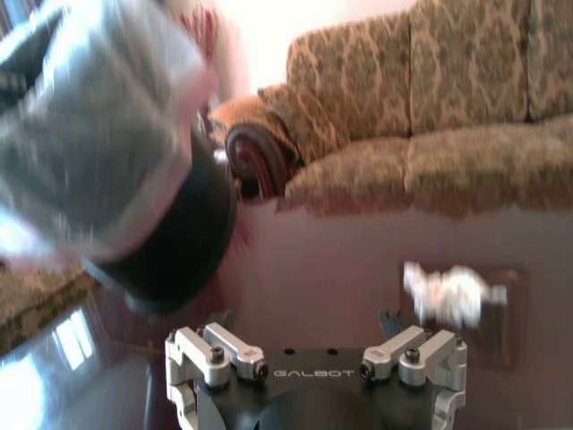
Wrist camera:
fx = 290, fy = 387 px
Q1. Need depth of point 108,306 from the camera.
(A) 1219mm
(B) 418mm
(C) 597mm
(D) 853mm
A1. (C) 597mm

Q2. Need depth of point 386,180 from the camera.
(A) 647mm
(B) 1216mm
A2. (B) 1216mm

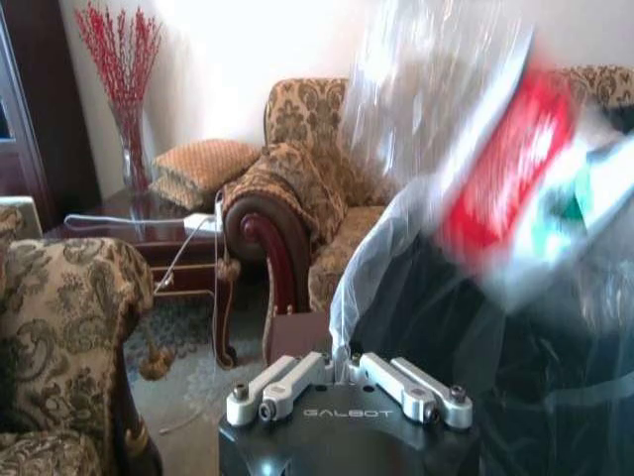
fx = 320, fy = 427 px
Q3. Need depth of point 86,56 from the camera.
(A) 3875mm
(B) 1959mm
A3. (B) 1959mm

Q4. Need depth of point 12,182 from the camera.
(A) 512mm
(B) 936mm
(C) 1711mm
(D) 280mm
A4. (C) 1711mm

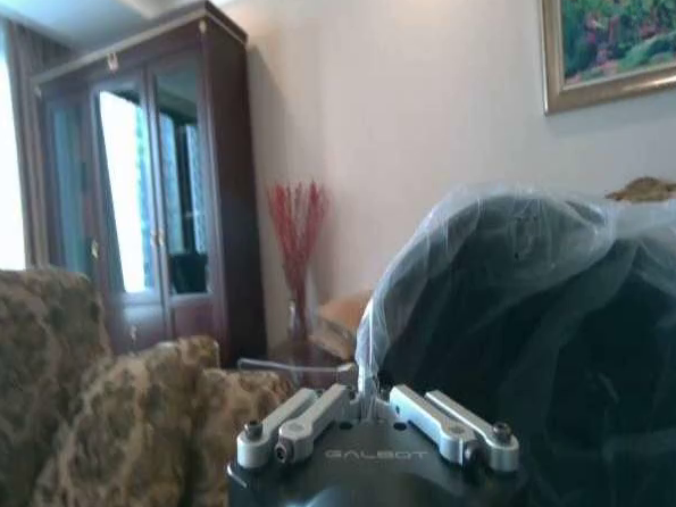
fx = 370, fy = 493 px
Q5. Need depth of point 177,297 from the camera.
(A) 3999mm
(B) 1416mm
(C) 2379mm
A5. (C) 2379mm

Q6. Need depth of the bag at 524,323 from the camera.
(A) 252mm
(B) 118mm
(C) 26mm
(D) 55mm
A6. (A) 252mm

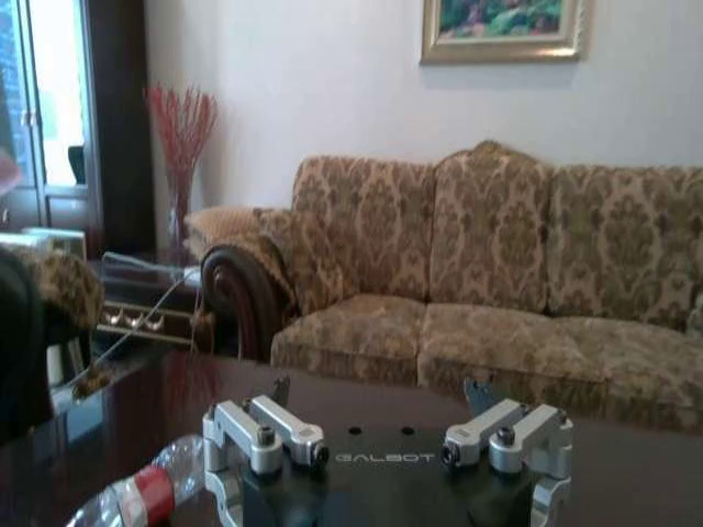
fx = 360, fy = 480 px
Q7. Need depth of the red label at 146,494 from the camera.
(A) 437mm
(B) 210mm
(C) 48mm
(D) 101mm
A7. (A) 437mm

Q8. Need depth of point 120,507 from the camera.
(A) 253mm
(B) 415mm
A8. (B) 415mm

